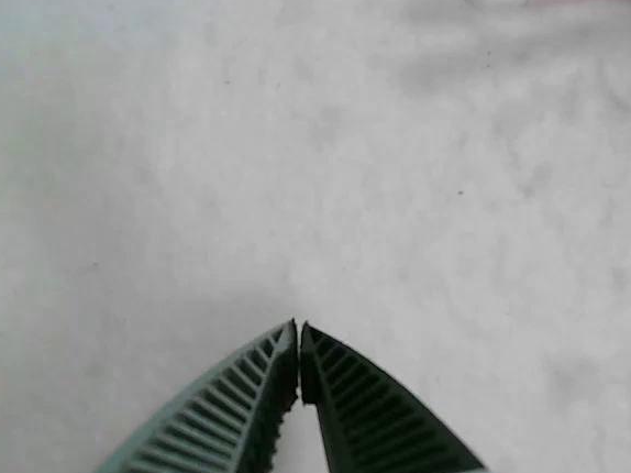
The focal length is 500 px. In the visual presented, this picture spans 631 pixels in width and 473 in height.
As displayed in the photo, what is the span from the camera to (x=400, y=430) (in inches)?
3.65

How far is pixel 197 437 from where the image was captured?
9.0 centimetres

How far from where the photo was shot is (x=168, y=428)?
0.303 feet

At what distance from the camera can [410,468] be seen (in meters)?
0.085

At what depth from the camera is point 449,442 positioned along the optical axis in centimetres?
8.9

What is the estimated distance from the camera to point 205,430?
0.307ft

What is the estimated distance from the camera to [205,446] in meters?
0.089

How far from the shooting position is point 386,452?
0.291ft

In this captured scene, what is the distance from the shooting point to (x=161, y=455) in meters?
0.085
